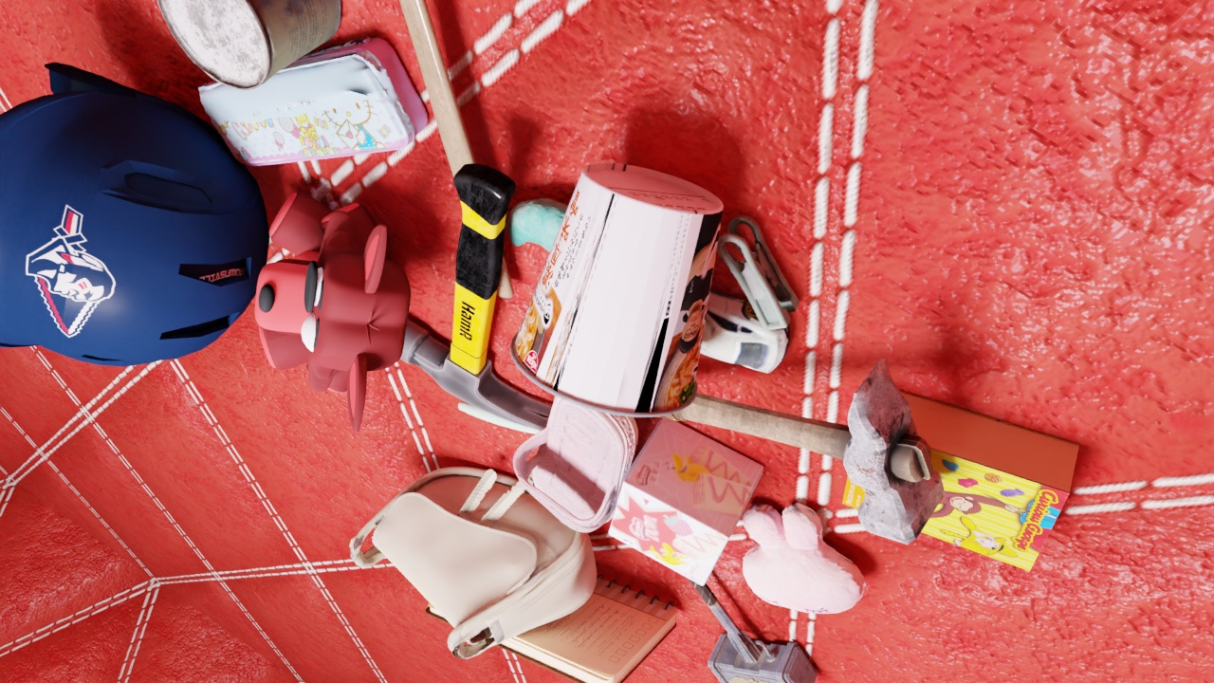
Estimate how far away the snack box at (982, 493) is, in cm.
57.9
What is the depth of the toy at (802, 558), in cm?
73.3
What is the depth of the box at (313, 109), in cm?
65.6
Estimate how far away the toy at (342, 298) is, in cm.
69.7
